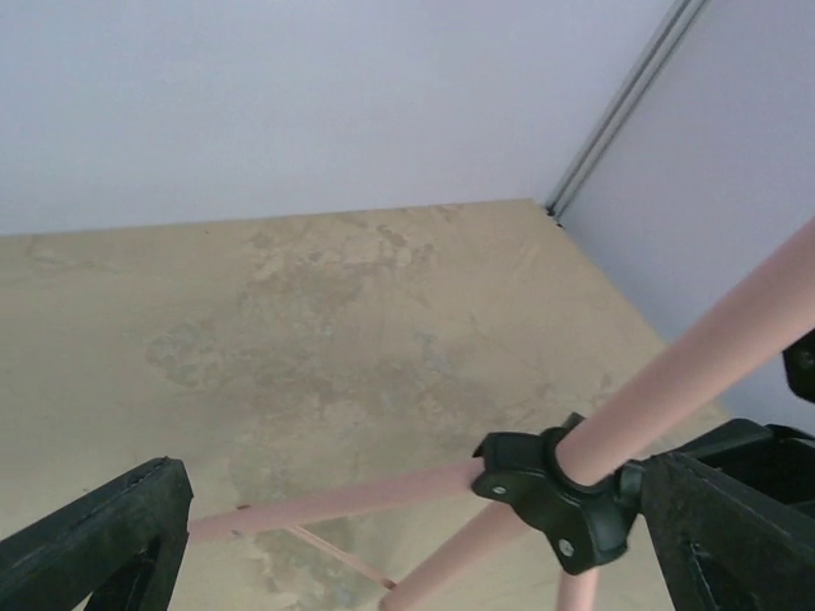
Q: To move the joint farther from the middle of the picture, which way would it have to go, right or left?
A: right
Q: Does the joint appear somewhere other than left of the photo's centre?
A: yes
